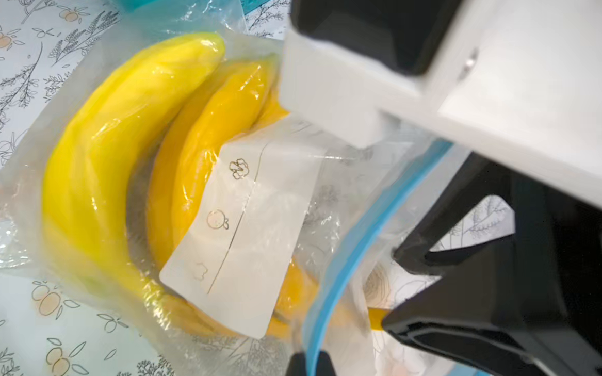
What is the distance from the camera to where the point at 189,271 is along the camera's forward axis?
155 millimetres

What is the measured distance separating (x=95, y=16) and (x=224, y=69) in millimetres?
208

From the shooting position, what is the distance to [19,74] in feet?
0.937

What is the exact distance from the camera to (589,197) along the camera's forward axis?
0.060 meters

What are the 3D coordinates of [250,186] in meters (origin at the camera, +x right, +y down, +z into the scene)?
(-0.023, -0.001, 0.159)

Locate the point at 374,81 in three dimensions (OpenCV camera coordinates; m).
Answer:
(0.013, -0.018, 0.060)

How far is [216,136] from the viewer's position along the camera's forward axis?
0.168m

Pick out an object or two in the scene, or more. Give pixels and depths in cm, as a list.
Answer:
- zip-top bag (232, 228): 15.8 cm
- banana (103, 143): 16.1 cm

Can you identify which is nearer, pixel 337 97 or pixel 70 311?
pixel 337 97

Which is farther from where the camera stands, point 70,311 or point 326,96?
point 70,311

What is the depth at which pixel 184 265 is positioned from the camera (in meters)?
0.156

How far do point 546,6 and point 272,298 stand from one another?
0.424 feet

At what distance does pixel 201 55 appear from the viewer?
0.186 metres

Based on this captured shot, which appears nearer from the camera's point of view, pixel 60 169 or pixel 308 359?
pixel 308 359

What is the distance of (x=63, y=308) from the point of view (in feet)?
0.724

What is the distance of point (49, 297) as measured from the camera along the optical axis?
22.3cm

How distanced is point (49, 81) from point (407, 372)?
13.24 inches

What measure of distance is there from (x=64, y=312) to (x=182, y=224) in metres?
0.124
